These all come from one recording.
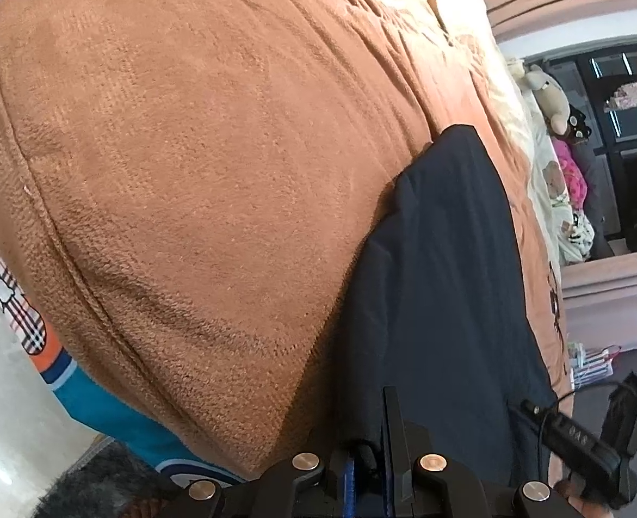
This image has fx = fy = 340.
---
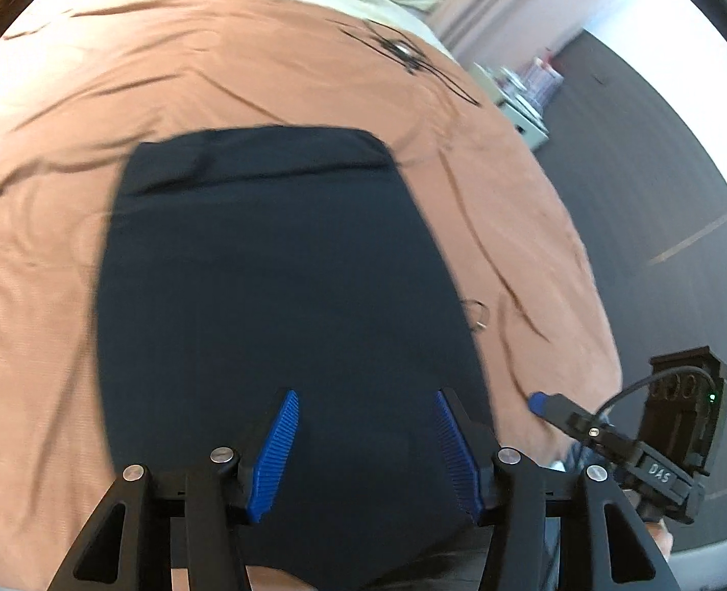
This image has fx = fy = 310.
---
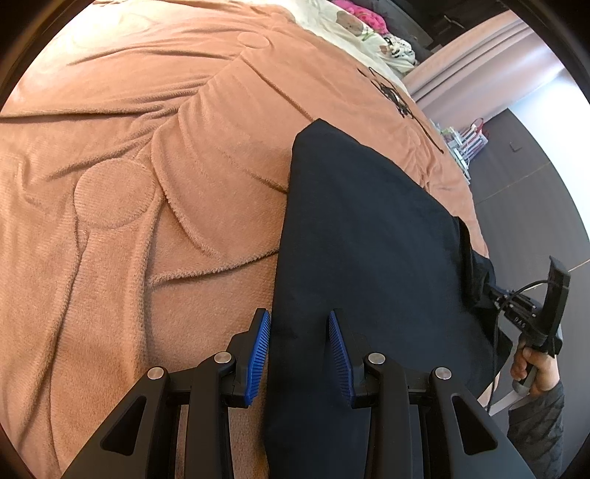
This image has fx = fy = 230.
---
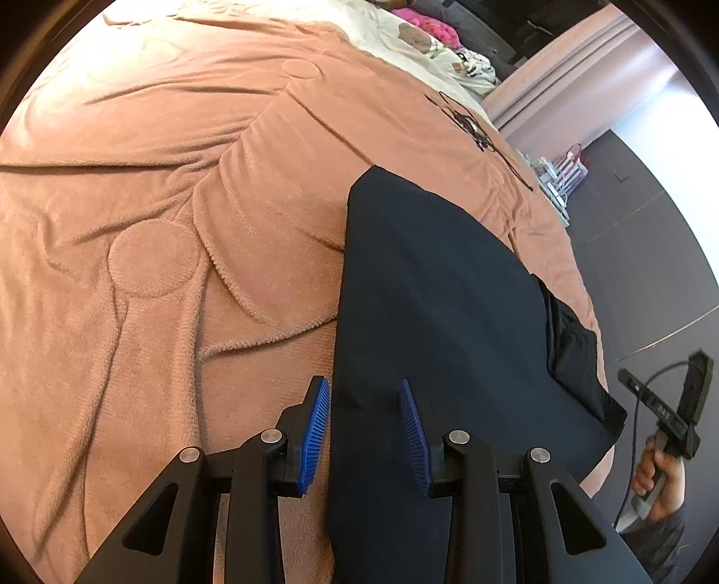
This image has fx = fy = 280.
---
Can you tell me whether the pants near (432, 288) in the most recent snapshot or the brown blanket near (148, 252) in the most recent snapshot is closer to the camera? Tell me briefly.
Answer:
Going with the brown blanket.
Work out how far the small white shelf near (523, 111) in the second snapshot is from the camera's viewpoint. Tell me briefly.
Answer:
121.9 cm from the camera.
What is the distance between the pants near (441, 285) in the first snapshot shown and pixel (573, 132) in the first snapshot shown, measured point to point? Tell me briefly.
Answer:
Best guess: 210.1 cm.
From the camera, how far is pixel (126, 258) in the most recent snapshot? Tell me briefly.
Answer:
About 9.9 cm from the camera.
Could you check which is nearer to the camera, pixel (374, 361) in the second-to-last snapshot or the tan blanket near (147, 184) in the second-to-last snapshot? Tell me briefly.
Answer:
Pretty sure it's pixel (374, 361) in the second-to-last snapshot.
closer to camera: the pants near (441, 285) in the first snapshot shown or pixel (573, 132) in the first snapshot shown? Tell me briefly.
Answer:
That's the pants near (441, 285) in the first snapshot shown.
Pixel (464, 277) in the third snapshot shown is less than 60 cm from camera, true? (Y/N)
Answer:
Y
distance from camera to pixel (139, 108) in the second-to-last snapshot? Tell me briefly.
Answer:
That's 10.7 cm.
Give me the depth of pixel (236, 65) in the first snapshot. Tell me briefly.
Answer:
About 12.1 cm.
